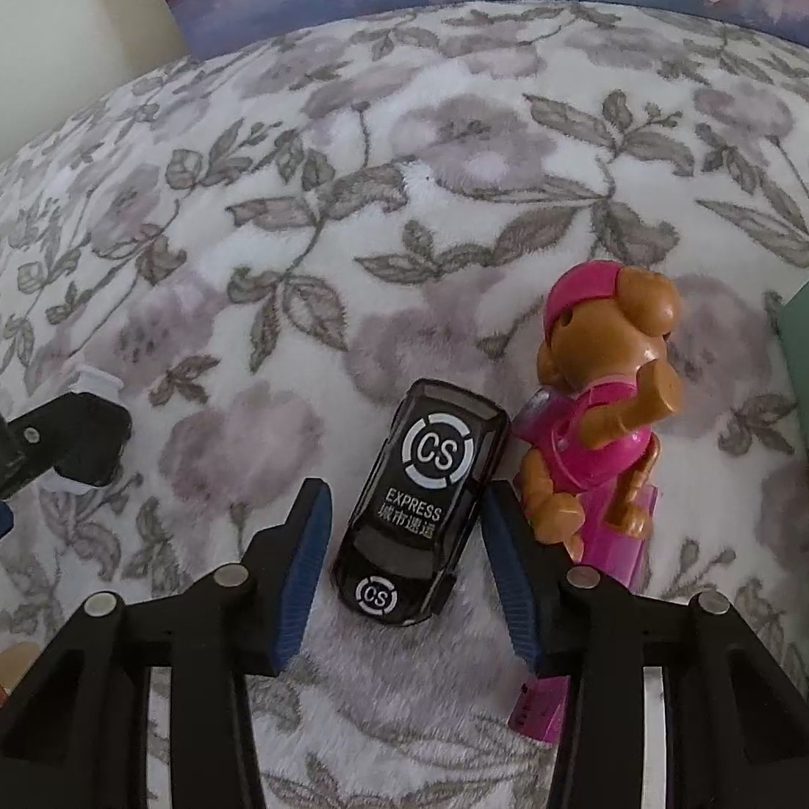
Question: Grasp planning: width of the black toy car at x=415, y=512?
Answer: 1.1 inches

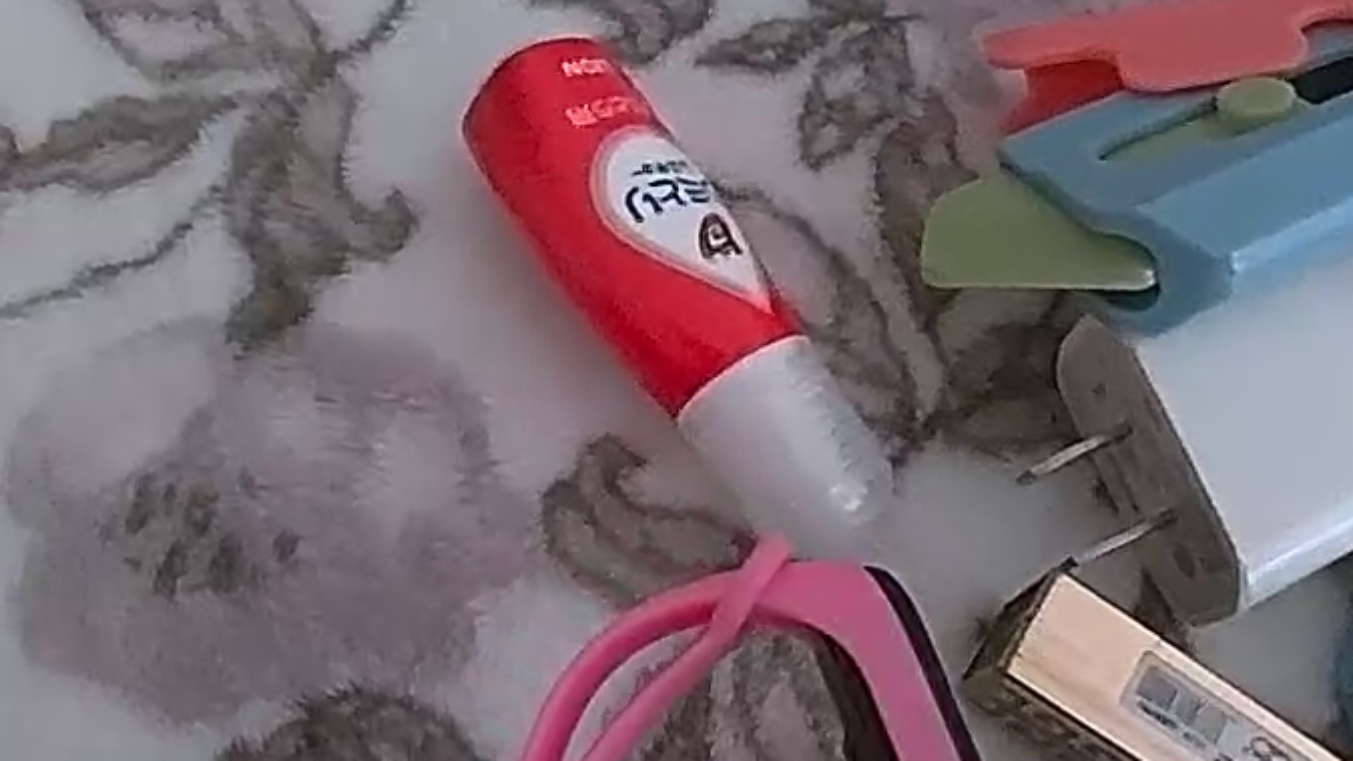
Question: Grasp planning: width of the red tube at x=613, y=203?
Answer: 0.8 inches

